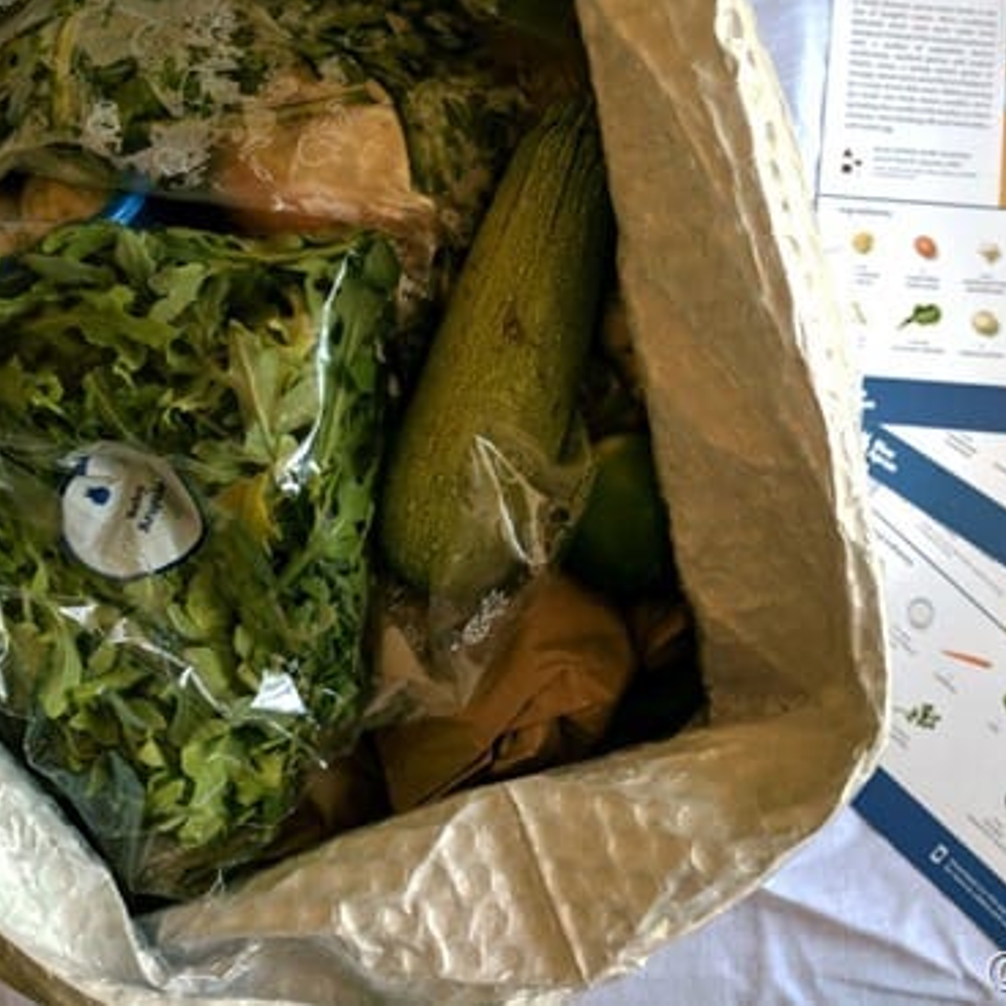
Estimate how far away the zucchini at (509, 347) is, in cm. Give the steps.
Edge pixels: (585, 100), (449, 597)
Physical size ≈ 18.3 cm
Size in the image = sqrt((585 - 449)^2 + (597 - 100)^2) = 515 px
Focal length ≈ 1600 px
Depth = focal length * physical size / size in the image = 1600 * 18.3 / 515 = 56.9 cm
